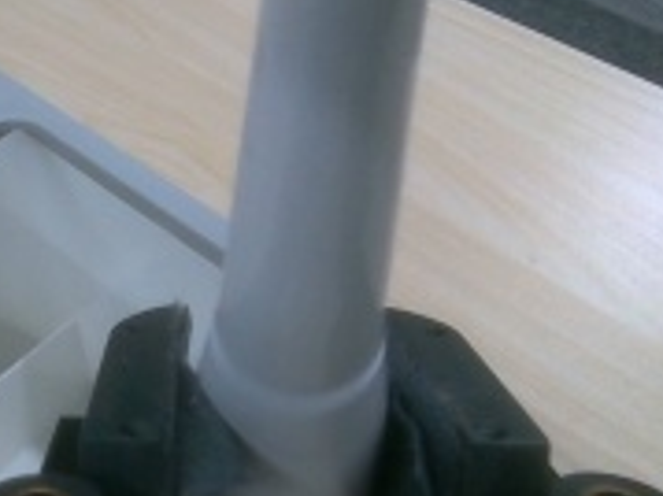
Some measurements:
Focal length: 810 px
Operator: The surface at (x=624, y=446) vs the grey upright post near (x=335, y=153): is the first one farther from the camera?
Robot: Yes
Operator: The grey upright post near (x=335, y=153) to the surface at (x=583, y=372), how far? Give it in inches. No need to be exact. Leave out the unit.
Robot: 8
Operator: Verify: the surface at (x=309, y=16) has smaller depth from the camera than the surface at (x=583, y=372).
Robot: Yes
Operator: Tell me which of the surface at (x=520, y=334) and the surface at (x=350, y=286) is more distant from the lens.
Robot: surface at (x=520, y=334)
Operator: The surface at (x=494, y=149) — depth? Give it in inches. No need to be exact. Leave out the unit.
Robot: 13
